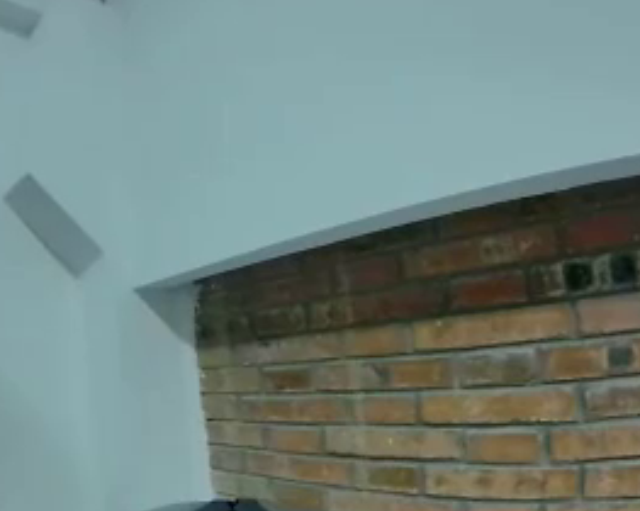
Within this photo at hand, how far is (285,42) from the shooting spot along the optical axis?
0.571 meters

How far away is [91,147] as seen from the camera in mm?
673

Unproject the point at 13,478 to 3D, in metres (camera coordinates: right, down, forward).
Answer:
(-0.573, 0.409, 0.457)

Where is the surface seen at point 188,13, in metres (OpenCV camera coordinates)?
(-0.250, -0.523, 0.699)

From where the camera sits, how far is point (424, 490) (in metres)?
0.518

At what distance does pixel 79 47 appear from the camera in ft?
2.298

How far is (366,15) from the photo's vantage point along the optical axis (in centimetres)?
51.3

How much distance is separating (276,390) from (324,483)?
0.198 metres

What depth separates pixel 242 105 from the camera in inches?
23.41

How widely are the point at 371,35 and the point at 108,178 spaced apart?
1.842ft

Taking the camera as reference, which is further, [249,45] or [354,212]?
[249,45]

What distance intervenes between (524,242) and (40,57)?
107.0 cm

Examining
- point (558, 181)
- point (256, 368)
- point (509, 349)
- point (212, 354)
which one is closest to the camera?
point (558, 181)

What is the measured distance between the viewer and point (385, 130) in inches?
18.92

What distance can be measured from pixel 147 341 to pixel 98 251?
0.211m

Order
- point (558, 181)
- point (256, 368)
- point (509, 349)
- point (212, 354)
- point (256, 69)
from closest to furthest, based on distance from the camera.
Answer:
point (558, 181), point (509, 349), point (256, 69), point (256, 368), point (212, 354)

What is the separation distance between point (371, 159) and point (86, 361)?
676 mm

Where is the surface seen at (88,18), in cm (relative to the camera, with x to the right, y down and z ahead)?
(-52.6, -61.6, 74.1)

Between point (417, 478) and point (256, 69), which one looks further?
point (256, 69)

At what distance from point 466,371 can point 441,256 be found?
0.176 meters

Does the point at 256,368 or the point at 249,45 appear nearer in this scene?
the point at 249,45

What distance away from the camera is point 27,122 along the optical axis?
59.2 cm

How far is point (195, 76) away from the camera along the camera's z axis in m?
0.657
